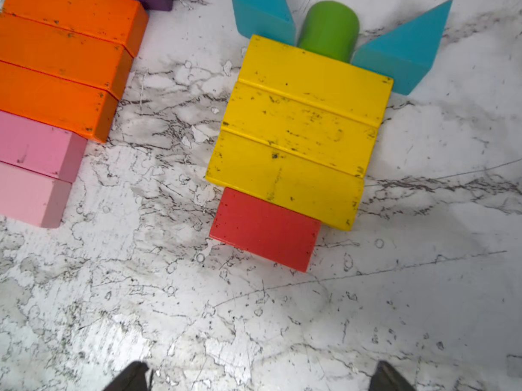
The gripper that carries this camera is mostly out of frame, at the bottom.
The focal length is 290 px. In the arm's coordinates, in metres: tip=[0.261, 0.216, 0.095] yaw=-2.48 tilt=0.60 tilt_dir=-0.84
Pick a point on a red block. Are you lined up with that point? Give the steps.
Red block: at (263, 229)
Where the gripper would land if lowered vertically: (269, 326)
Offset right in the picture: about -0.004 m
Offset up in the picture: about 0.055 m
Picture right, in the arm's axes = (cos(yaw), sin(yaw)) = (cos(-2.48), sin(-2.48)) = (-0.789, -0.614)
Picture up, in the arm's axes = (-sin(yaw), cos(yaw)) = (0.614, -0.789)
Move = offset right * picture right + offset up * picture up = -0.004 * (-0.789, -0.614) + 0.055 * (0.614, -0.789) = (0.037, -0.041) m
Goal = tip + move = (0.261, 0.216) + (0.037, -0.041) = (0.298, 0.175) m
Length of the move = sqrt(0.037^2 + (-0.041)^2) = 0.055 m
Lined up (within 0.02 m)? 0.055 >= 0.02, so no
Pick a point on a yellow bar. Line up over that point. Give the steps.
Yellow bar: at (298, 184)
Where the gripper would land if lowered vertically: (269, 326)
Offset right in the picture: about 0.016 m
Offset up in the picture: about 0.080 m
Picture right, in the arm's axes = (cos(yaw), sin(yaw)) = (cos(-2.48), sin(-2.48)) = (-0.789, -0.614)
Picture up, in the arm's axes = (-sin(yaw), cos(yaw)) = (0.614, -0.789)
Move = offset right * picture right + offset up * picture up = 0.016 * (-0.789, -0.614) + 0.080 * (0.614, -0.789) = (0.036, -0.073) m
Goal = tip + move = (0.261, 0.216) + (0.036, -0.073) = (0.297, 0.143) m
Length of the move = sqrt(0.036^2 + (-0.073)^2) = 0.081 m
Lined up before moving (within 0.02 m)? 0.081 >= 0.02, so no
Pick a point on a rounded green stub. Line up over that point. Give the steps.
Rounded green stub: at (329, 32)
Where the gripper would land if lowered vertically: (269, 326)
Offset right in the picture: about 0.035 m
Offset up in the picture: about 0.169 m
Picture right, in the arm's axes = (cos(yaw), sin(yaw)) = (cos(-2.48), sin(-2.48)) = (-0.789, -0.614)
Picture up, in the arm's axes = (-sin(yaw), cos(yaw)) = (0.614, -0.789)
Move = offset right * picture right + offset up * picture up = 0.035 * (-0.789, -0.614) + 0.169 * (0.614, -0.789) = (0.076, -0.155) m
Goal = tip + move = (0.261, 0.216) + (0.076, -0.155) = (0.337, 0.061) m
Length of the move = sqrt(0.076^2 + (-0.155)^2) = 0.173 m
Lined up before moving (within 0.02 m)? 0.173 >= 0.02, so no
